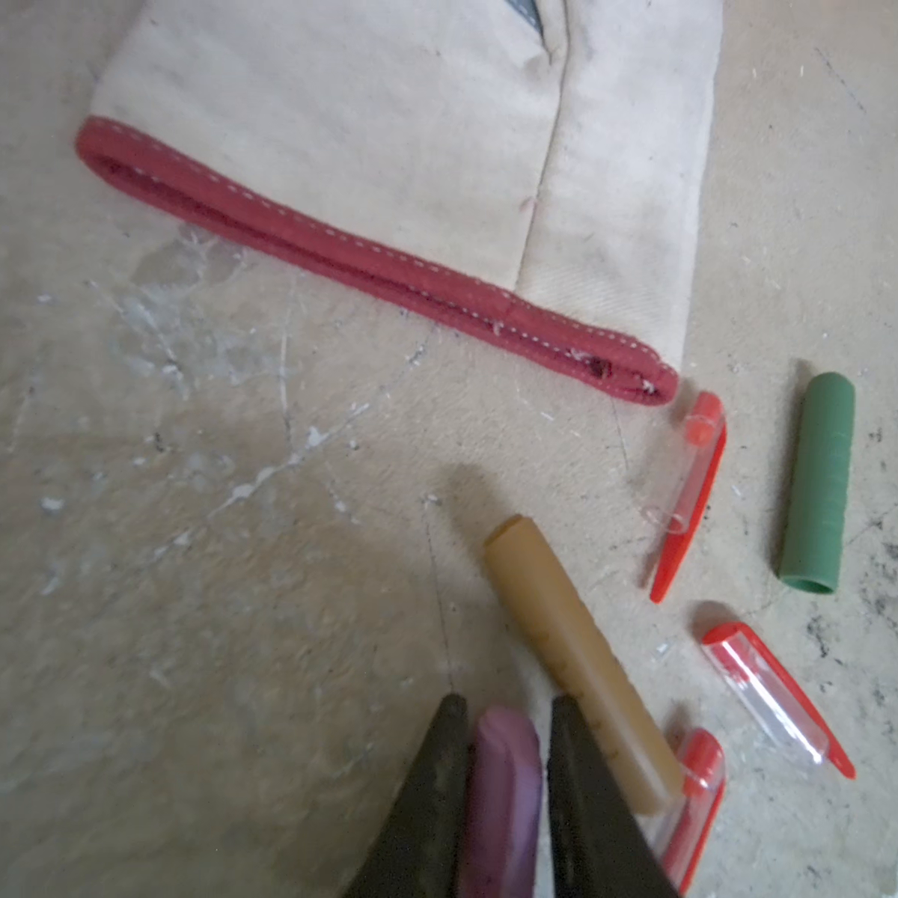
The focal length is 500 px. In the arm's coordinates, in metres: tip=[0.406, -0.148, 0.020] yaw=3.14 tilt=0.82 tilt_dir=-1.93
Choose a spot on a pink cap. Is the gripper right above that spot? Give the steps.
Pink cap: pixel (504, 795)
Where the gripper would land: (507, 728)
Gap right in the picture ~ -0.005 m
Gap up in the picture ~ -0.006 m
Picture right, in the arm's axes = (cos(yaw), sin(yaw)) = (cos(3.14), sin(3.14)) = (-1.000, 0.002)
Picture up, in the arm's axes = (-sin(yaw), cos(yaw)) = (-0.002, -1.000)
Move = gap right * picture right + gap up * picture up = -0.005 * (-1.000, 0.002) + (-0.006) * (-0.002, -1.000) = (0.005, 0.006) m
New position = tip + move = (0.406, -0.148) + (0.005, 0.006) = (0.411, -0.142) m
Distance to move = sqrt(0.005**2 + 0.006**2) = 0.008 m
Lined up (within 0.02 m)? 0.008 < 0.02, so yes
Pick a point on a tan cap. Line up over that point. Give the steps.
Tan cap: pixel (575, 660)
Where the gripper would land: (507, 728)
Gap right in the picture ~ 0.011 m
Gap up in the picture ~ 0.012 m
Picture right, in the arm's axes = (cos(yaw), sin(yaw)) = (cos(3.14), sin(3.14)) = (-1.000, 0.002)
Picture up, in the arm's axes = (-sin(yaw), cos(yaw)) = (-0.002, -1.000)
Move = gap right * picture right + gap up * picture up = 0.011 * (-1.000, 0.002) + 0.012 * (-0.002, -1.000) = (-0.011, -0.012) m
New position = tip + move = (0.406, -0.148) + (-0.011, -0.012) = (0.395, -0.160) m
Distance to move = sqrt((-0.011)**2 + (-0.012)**2) = 0.016 m
Lined up before moving (within 0.02 m)? 0.016 < 0.02, so yes
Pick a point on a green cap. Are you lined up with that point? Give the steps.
Green cap: pixel (819, 480)
Where the gripper would land: (507, 728)
Gap right in the picture ~ 0.086 m
Gap up in the picture ~ 0.050 m
Picture right, in the arm's axes = (cos(yaw), sin(yaw)) = (cos(3.14), sin(3.14)) = (-1.000, 0.002)
Picture up, in the arm's axes = (-sin(yaw), cos(yaw)) = (-0.002, -1.000)
Move = gap right * picture right + gap up * picture up = 0.086 * (-1.000, 0.002) + 0.050 * (-0.002, -1.000) = (-0.086, -0.050) m
New position = tip + move = (0.406, -0.148) + (-0.086, -0.050) = (0.320, -0.198) m
Distance to move = sqrt((-0.086)**2 + (-0.050)**2) = 0.099 m
Lined up (within 0.02 m)? 0.099 >= 0.02, so no
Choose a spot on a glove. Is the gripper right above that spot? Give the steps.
Glove: pixel (414, 155)
Where the gripper would land: (507, 728)
Gap right in the picture ~ -0.024 m
Gap up in the picture ~ 0.111 m
Picture right, in the arm's axes = (cos(yaw), sin(yaw)) = (cos(3.14), sin(3.14)) = (-1.000, 0.002)
Picture up, in the arm's axes = (-sin(yaw), cos(yaw)) = (-0.002, -1.000)
Move = gap right * picture right + gap up * picture up = -0.024 * (-1.000, 0.002) + 0.111 * (-0.002, -1.000) = (0.024, -0.111) m
New position = tip + move = (0.406, -0.148) + (0.024, -0.111) = (0.430, -0.259) m
Distance to move = sqrt(0.024**2 + (-0.111)**2) = 0.114 m
Lined up (within 0.02 m)? 0.114 >= 0.02, so no
